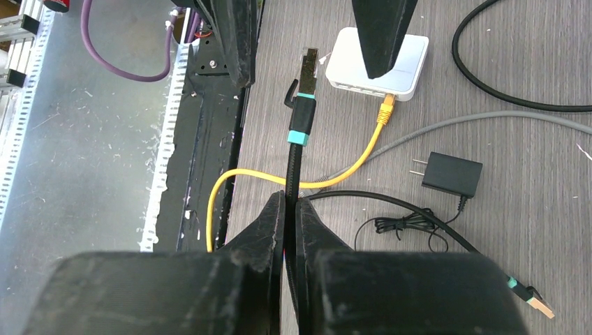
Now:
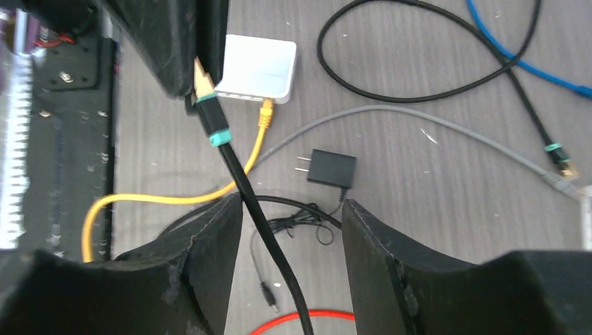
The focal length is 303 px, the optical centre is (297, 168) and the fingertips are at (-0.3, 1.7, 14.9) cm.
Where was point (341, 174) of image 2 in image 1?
[462, 182]
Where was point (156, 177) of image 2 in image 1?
[272, 158]
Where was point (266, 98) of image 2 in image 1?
[388, 93]
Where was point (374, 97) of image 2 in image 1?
[516, 101]
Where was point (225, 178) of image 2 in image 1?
[336, 169]
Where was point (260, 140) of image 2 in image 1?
[375, 136]
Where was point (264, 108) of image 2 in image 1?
[385, 104]
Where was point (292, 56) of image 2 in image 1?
[422, 51]
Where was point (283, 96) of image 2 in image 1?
[407, 93]
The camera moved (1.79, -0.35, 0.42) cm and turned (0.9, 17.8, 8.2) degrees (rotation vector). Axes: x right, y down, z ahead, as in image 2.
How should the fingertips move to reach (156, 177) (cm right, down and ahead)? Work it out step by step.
Same point in image 1: (272, 158)
Lens distortion: small, but the shift is too small to rely on once the turn is undone
Depth ≈ 36.0 cm
Right of the camera ≈ -17.0 cm
Down from the camera ≈ 1.1 cm
Offset = (right, down, depth) - fingertips = (-17.0, 1.1, 36.0) - (-0.3, 1.7, 14.9) = (-16.7, -0.6, 21.1) cm
Would closing now pinch that exact spot? no
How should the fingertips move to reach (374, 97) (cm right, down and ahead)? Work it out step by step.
Same point in image 1: (516, 101)
Lens distortion: small, but the shift is too small to rely on once the turn is undone
Depth ≈ 35.0 cm
Right of the camera = (x - centre x) · depth / focal length = (374 - 297) · 35.0 / 303 = 8.9 cm
Down from the camera = (y - centre y) · depth / focal length = (97 - 168) · 35.0 / 303 = -8.2 cm
Offset = (right, down, depth) - fingertips = (8.9, -8.2, 35.0) - (-0.3, 1.7, 14.9) = (9.2, -9.9, 20.1) cm
Would closing now pinch that exact spot? no
